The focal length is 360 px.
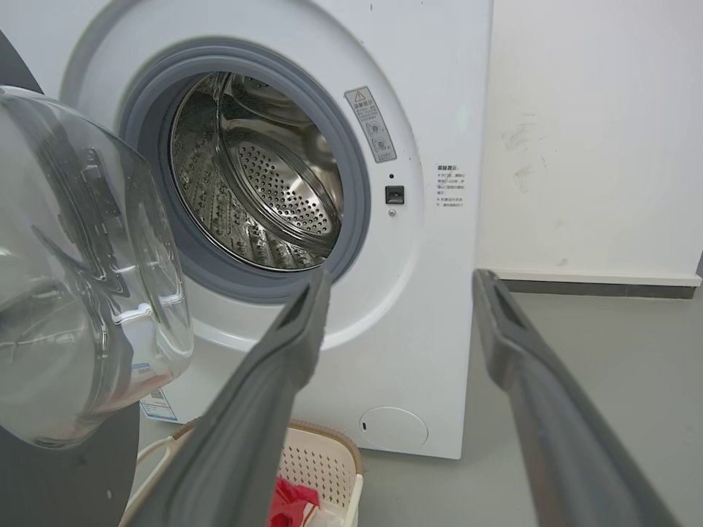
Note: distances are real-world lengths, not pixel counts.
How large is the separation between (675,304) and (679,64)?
634 mm

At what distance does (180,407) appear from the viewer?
710mm

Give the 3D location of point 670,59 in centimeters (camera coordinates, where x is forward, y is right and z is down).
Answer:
(70.7, 70.7, -45.7)

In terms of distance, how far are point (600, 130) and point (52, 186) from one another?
1.011m

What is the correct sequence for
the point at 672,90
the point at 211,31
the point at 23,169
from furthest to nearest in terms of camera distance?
the point at 672,90 → the point at 211,31 → the point at 23,169

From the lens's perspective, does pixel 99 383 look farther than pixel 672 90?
No

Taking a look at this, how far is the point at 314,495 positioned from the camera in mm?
585

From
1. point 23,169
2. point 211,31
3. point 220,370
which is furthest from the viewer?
point 220,370

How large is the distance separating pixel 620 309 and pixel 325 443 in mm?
892

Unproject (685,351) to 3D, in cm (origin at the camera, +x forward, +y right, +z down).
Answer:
(76.5, 79.2, 21.2)

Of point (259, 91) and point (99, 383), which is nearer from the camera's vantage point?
point (99, 383)

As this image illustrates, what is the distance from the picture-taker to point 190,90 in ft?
1.657

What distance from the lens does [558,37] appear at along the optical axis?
75.2cm

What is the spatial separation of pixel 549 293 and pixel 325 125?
3.017 feet

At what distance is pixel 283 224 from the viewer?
0.913 metres

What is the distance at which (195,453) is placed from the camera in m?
0.065

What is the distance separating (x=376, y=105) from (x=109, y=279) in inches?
11.57

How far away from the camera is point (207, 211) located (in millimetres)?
768

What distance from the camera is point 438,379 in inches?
20.58

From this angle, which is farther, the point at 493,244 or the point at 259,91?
the point at 493,244

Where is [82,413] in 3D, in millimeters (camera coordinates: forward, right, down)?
(271, -188, 106)

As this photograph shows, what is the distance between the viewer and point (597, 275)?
3.187 ft

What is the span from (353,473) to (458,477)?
8.33 inches
